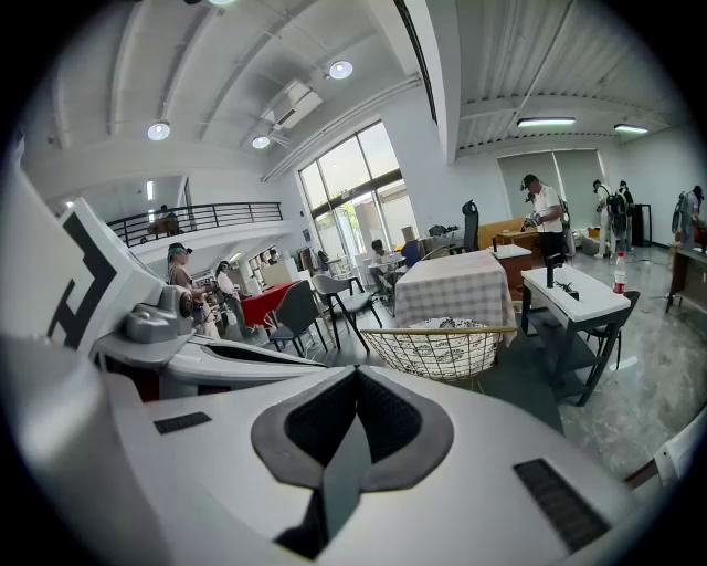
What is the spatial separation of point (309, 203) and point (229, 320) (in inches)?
182.36

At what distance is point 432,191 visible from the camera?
363.4 centimetres

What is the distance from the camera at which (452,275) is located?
0.852m

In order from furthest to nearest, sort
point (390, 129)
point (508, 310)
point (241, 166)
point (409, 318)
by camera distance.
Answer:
point (241, 166) > point (390, 129) > point (409, 318) > point (508, 310)

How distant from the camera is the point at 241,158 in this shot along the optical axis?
4.382m

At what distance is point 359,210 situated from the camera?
3.749m

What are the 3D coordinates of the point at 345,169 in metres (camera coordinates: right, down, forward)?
(-0.347, -3.611, 4.701)

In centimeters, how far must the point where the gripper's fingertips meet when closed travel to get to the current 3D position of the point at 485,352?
60.4

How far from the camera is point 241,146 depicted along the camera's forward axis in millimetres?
4094

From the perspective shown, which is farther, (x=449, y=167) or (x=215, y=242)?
(x=215, y=242)

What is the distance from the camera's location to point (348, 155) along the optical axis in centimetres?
449.9

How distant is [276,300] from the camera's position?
6.589ft

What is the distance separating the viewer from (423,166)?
351.4 centimetres

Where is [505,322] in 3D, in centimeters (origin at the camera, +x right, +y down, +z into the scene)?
(80.6, 21.1, 71.2)

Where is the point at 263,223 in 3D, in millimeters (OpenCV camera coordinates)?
(-3202, -2054, 5160)

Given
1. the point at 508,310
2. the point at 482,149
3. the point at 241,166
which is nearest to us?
the point at 508,310

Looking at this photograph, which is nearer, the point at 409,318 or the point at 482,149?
the point at 409,318

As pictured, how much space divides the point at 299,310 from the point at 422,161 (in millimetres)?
4452

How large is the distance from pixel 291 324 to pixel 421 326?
3.226ft

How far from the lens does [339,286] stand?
1.834 meters

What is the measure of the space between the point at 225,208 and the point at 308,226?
278.0cm

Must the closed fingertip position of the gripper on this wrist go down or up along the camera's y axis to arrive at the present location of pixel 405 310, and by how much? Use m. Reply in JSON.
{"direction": "down", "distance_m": 0.120}

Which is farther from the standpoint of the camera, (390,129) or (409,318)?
(390,129)

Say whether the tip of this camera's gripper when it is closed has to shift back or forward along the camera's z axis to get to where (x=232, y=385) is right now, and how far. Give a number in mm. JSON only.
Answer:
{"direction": "back", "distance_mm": 51}

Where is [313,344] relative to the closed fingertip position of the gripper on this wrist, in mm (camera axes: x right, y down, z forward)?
(-514, 689, 1819)

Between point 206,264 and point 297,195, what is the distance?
400.8 cm

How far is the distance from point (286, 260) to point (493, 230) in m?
4.626
